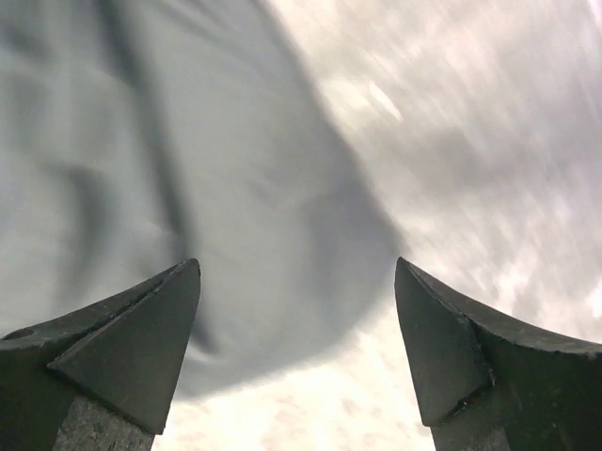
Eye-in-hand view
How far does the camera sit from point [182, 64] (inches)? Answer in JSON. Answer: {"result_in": 7.5}
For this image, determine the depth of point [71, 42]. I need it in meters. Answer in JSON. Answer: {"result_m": 0.196}
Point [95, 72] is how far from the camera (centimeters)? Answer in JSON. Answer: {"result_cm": 19.9}
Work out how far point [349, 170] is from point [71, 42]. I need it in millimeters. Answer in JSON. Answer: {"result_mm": 164}
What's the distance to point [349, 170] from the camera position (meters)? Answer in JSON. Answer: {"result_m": 0.193}
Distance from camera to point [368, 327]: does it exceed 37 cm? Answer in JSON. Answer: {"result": false}
